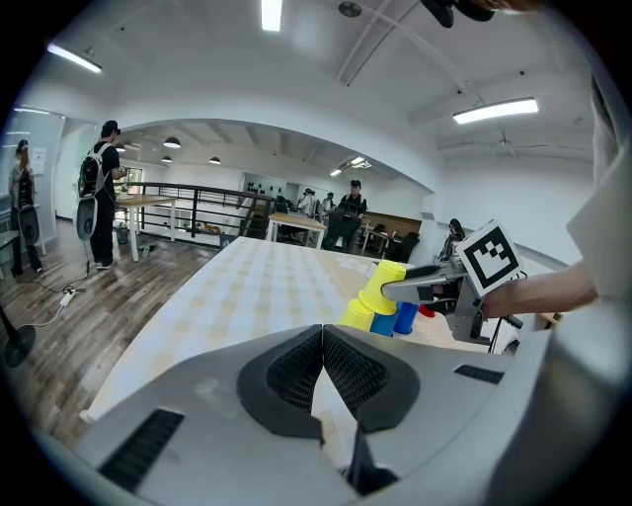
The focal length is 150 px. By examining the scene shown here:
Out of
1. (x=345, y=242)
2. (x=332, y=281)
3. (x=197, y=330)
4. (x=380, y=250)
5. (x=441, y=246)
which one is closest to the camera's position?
(x=197, y=330)

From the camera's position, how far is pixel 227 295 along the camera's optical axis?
286 mm

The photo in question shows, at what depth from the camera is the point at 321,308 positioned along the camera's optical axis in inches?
13.07

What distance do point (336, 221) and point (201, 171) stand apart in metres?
5.028

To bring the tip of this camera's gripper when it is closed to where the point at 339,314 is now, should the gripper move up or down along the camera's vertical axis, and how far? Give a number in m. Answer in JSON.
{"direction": "down", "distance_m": 0.086}

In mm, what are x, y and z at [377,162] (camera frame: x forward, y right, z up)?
(2283, 1052, 1618)

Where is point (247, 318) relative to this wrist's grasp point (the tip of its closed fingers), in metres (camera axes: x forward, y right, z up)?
(0.136, -0.137, -0.064)

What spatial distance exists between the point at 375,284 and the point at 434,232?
11.881 ft

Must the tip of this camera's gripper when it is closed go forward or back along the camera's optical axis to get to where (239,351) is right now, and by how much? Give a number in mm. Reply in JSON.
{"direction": "back", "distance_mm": 45}

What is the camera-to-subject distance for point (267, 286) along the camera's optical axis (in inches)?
14.37

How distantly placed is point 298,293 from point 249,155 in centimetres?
553.7

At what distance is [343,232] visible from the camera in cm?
221.5

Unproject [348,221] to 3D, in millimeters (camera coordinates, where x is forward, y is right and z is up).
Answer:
(2135, 443, 477)

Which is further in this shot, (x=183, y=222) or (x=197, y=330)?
(x=183, y=222)

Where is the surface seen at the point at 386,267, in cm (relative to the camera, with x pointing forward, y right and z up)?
(22.6, 11.0, -2.1)

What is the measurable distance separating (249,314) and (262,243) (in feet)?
1.564

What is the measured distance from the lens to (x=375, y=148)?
2.124 m

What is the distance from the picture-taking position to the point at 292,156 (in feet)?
14.775

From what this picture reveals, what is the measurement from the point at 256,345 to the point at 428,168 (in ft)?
12.368

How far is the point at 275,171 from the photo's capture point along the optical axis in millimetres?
4533

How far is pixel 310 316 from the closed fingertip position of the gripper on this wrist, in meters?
0.206

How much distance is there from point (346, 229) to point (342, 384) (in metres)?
2.201

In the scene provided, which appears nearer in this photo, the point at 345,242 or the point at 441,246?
the point at 345,242

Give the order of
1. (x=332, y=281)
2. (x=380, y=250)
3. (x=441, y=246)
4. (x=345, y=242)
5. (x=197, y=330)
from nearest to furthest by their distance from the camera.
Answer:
(x=197, y=330) → (x=332, y=281) → (x=345, y=242) → (x=441, y=246) → (x=380, y=250)

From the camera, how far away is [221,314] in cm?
23.3

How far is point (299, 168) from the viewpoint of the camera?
15.358 feet
